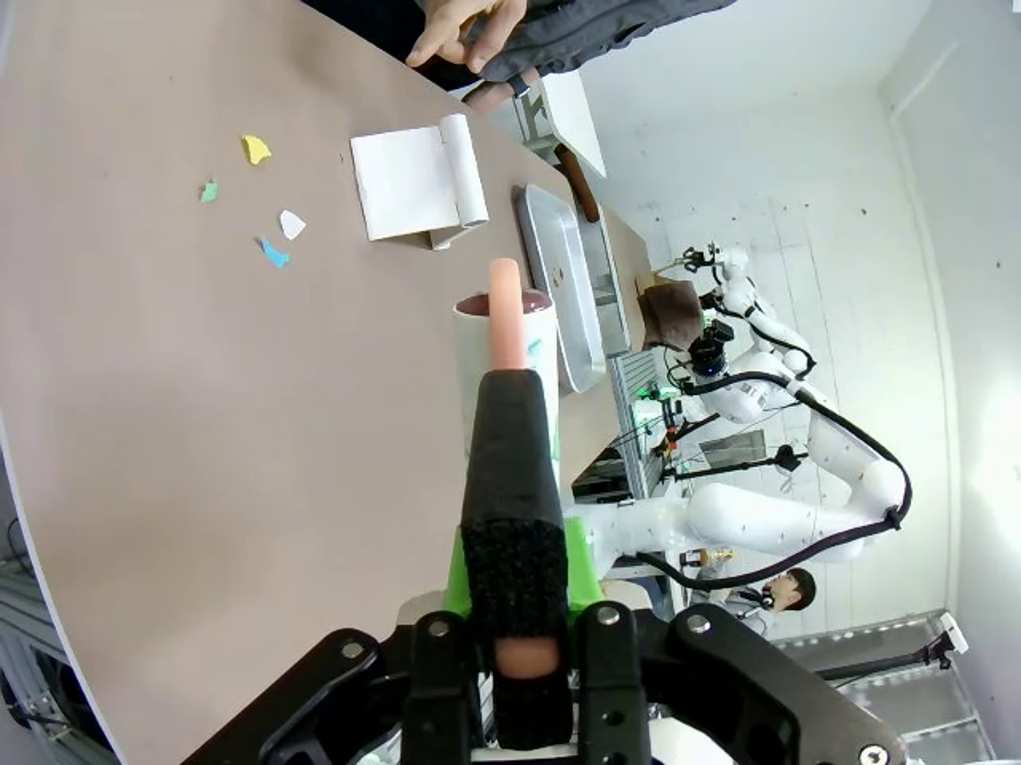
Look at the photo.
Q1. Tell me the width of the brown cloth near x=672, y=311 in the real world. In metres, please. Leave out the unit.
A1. 0.114

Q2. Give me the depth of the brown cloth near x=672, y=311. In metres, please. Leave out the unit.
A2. 1.078

